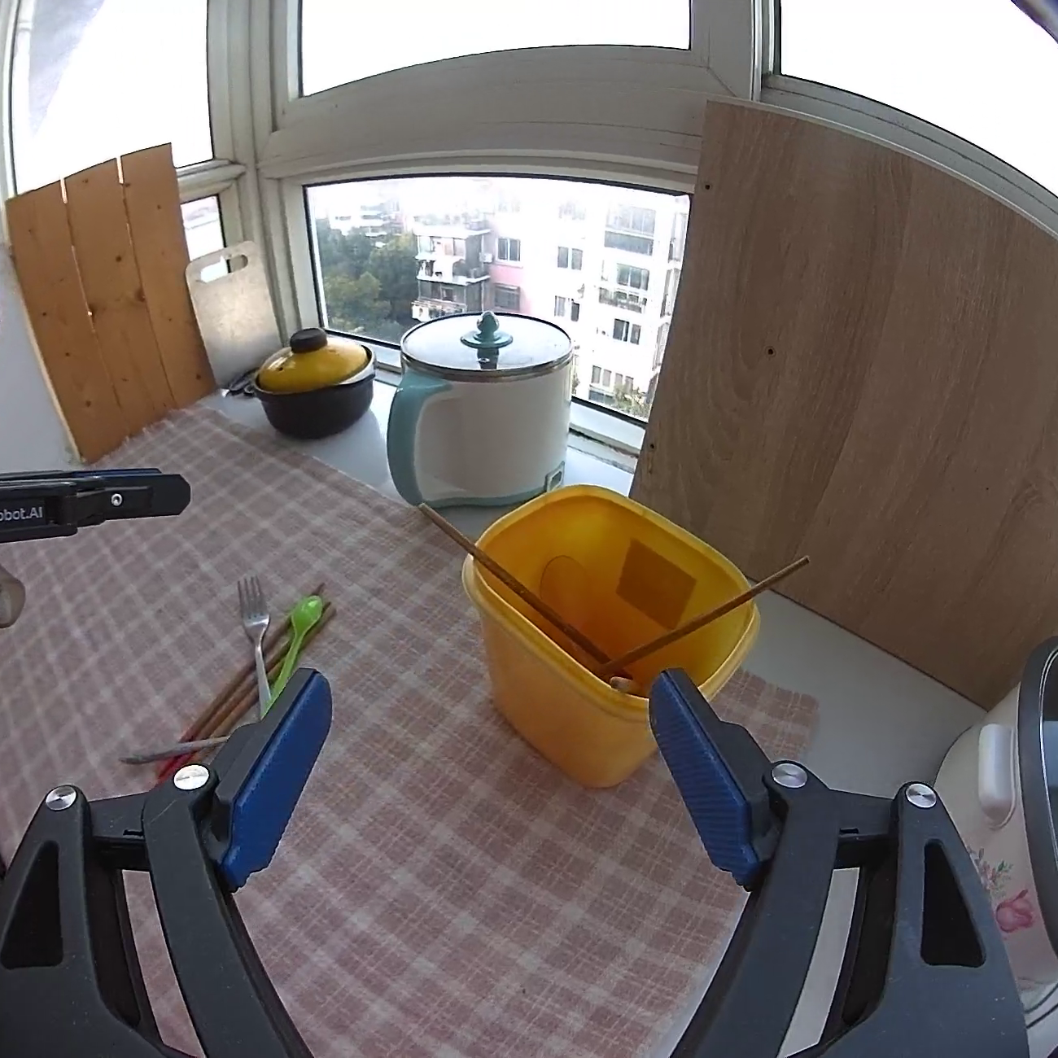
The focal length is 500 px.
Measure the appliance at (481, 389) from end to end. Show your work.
True size: about 18.4 cm
Endpoints: (471, 504), (488, 311)
Size in pixels = sqrt((488 - 471)^2 + (504 - 311)^2) = 194 px
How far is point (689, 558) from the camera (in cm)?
27.0
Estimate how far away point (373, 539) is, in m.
0.465
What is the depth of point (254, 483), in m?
0.532
